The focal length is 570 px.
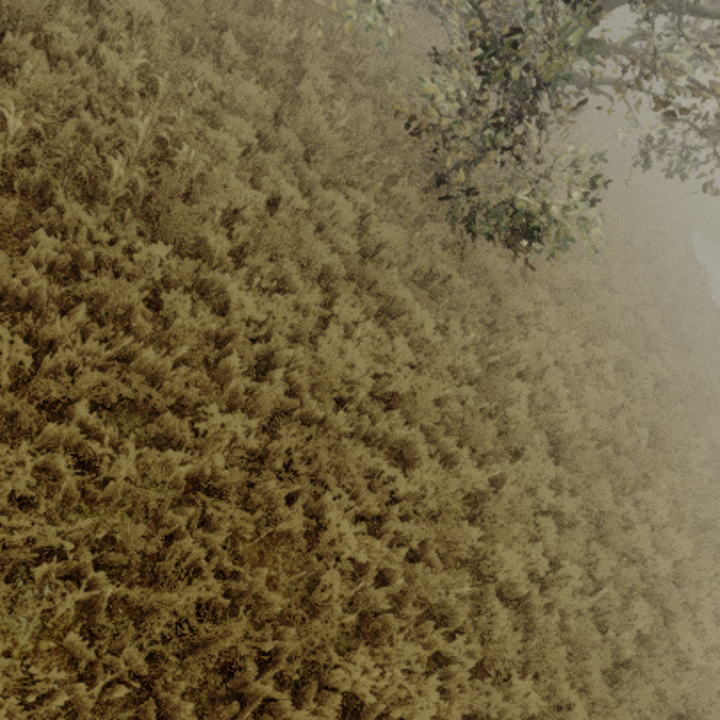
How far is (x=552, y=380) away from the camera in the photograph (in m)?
10.3

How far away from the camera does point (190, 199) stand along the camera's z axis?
708 centimetres

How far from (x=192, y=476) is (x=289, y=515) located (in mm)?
1020

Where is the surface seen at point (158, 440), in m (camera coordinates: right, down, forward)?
(-1.85, 0.77, 5.41)

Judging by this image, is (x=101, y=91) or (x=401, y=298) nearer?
(x=101, y=91)

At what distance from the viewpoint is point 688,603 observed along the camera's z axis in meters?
9.62

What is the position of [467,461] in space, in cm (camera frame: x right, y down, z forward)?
(149, 142, 763)

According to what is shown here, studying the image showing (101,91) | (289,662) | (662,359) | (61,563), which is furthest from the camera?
(662,359)

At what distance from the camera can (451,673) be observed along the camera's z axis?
576 cm

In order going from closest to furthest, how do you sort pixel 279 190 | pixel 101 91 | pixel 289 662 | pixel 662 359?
pixel 289 662 → pixel 101 91 → pixel 279 190 → pixel 662 359

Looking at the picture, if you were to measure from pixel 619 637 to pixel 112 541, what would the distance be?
6935 mm

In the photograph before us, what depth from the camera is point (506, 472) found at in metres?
8.16

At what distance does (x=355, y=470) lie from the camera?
6.05m

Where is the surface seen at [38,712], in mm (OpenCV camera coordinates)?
(-2134, 2360, 3806)

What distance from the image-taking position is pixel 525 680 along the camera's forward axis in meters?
6.12

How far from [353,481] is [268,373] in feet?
5.05

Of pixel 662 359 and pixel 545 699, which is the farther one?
pixel 662 359

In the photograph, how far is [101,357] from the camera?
17.2 feet

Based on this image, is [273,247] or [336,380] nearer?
[336,380]

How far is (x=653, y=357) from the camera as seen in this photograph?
15.1m

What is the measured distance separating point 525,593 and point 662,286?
16.5 meters
